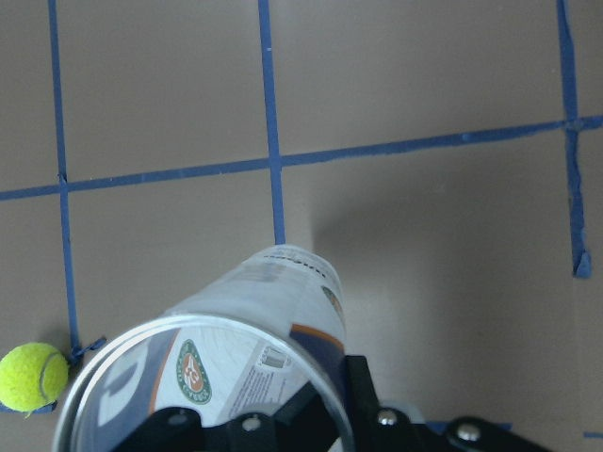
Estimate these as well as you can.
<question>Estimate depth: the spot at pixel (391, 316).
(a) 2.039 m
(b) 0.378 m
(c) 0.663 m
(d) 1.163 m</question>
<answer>b</answer>
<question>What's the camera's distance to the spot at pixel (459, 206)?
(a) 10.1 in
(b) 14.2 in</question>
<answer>b</answer>
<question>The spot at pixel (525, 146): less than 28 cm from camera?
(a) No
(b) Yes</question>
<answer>a</answer>
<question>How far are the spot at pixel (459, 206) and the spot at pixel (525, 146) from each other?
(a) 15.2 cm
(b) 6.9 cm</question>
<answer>b</answer>
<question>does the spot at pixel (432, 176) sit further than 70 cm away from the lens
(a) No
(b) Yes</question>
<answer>a</answer>
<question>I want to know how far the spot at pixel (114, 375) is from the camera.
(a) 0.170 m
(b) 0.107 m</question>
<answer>a</answer>
